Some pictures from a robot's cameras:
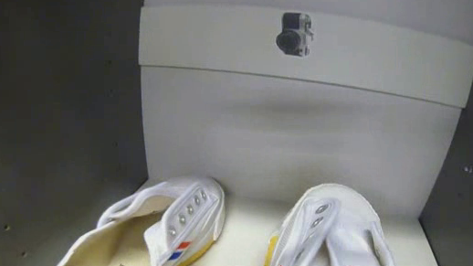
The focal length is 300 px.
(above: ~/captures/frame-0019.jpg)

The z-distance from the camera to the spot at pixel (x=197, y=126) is 13in.
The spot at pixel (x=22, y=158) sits 7in from the camera.
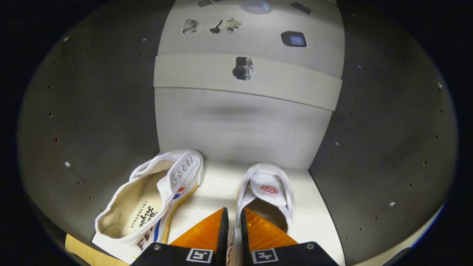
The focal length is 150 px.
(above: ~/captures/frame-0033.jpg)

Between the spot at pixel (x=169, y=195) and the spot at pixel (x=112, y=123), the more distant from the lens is the spot at pixel (x=112, y=123).
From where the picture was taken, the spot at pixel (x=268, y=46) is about 8in away.
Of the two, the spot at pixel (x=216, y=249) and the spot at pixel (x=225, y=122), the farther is the spot at pixel (x=225, y=122).
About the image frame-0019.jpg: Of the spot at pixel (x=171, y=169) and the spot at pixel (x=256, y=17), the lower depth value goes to the spot at pixel (x=256, y=17).
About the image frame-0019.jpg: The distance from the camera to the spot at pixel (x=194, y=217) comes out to 9in.
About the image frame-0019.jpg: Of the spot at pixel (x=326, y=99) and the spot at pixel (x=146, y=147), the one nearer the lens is the spot at pixel (x=326, y=99).
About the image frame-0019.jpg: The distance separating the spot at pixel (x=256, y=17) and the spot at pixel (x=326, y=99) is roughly 4in.
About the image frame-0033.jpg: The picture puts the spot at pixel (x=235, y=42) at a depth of 8in.
